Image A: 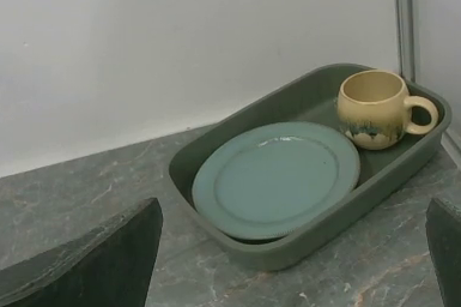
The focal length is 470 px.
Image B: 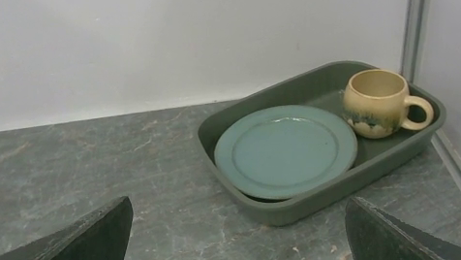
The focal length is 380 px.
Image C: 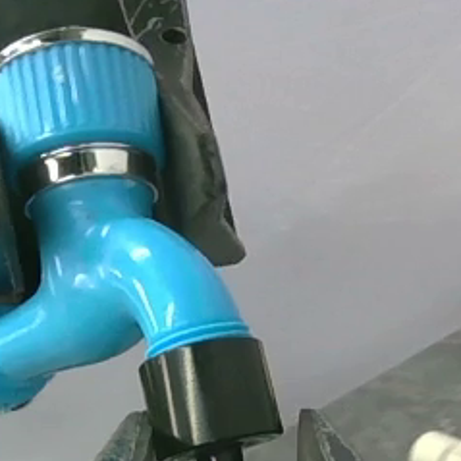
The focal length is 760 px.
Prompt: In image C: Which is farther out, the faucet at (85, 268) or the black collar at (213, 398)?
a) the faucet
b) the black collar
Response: a

